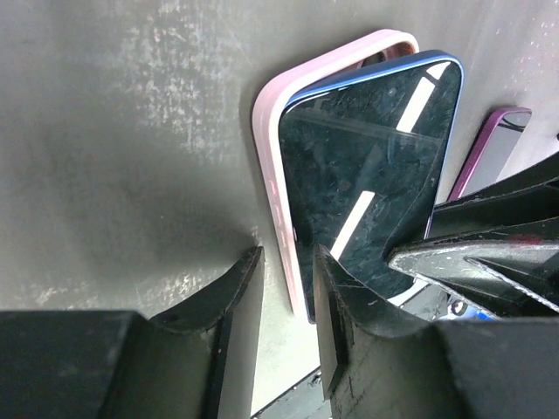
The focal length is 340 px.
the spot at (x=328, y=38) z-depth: 11.7 centimeters
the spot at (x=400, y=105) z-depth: 12.5 centimeters
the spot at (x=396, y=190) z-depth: 15.2 centimeters
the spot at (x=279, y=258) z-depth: 16.2 centimeters
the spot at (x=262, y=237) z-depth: 14.7 centimeters
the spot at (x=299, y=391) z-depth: 27.1 centimeters
